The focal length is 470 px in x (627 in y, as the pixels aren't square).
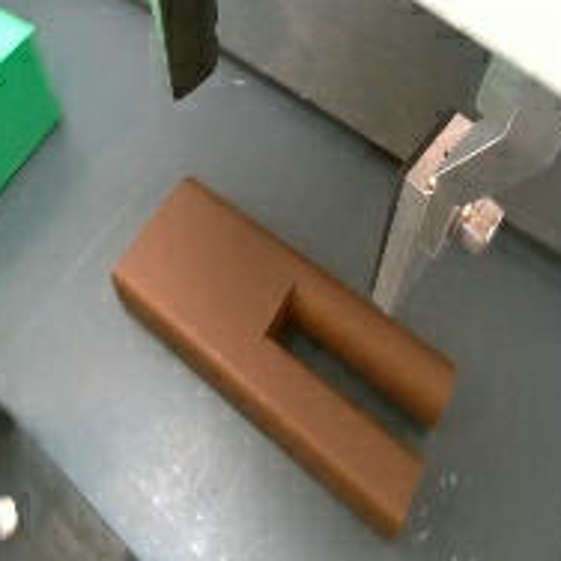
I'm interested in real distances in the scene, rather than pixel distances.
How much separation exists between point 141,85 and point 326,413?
0.699 ft

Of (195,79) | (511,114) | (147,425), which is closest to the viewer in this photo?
(511,114)

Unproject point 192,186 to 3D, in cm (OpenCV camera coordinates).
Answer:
(-4.6, -3.7, 23.9)

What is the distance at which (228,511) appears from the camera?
7.74 inches

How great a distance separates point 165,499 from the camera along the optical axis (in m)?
0.20

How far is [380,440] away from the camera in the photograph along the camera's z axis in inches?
7.33

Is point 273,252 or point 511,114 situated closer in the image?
point 511,114

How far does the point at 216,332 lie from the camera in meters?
0.20

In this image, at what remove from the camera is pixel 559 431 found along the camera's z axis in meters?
0.21

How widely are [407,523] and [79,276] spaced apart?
18.3 centimetres

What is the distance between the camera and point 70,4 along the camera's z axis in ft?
1.13

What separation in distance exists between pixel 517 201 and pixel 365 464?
5.51 inches

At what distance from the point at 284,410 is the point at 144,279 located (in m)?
0.08

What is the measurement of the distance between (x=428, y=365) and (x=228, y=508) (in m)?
0.10

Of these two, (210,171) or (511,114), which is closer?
(511,114)

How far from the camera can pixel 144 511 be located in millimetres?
196

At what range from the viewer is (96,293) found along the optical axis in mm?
239

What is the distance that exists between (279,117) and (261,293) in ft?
0.38

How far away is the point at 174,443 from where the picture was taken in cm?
20.8

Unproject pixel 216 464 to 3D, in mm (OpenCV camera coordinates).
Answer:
(-28, 60, 205)

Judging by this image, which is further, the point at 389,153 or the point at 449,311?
the point at 389,153

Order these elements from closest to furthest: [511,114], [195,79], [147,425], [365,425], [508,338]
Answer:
[511,114], [195,79], [365,425], [147,425], [508,338]

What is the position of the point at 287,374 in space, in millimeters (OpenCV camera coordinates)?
(3, 29, 197)
